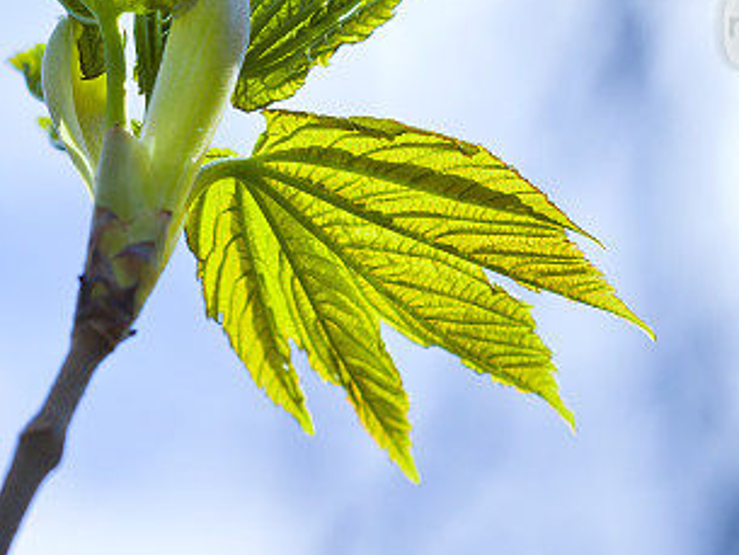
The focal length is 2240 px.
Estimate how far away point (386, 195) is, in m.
0.238
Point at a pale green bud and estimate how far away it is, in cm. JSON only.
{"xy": [73, 100], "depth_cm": 23.0}
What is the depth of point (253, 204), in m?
0.242
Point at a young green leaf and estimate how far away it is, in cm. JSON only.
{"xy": [381, 260], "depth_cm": 24.1}
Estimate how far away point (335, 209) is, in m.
0.240
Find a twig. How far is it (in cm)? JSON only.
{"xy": [47, 435], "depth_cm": 18.6}
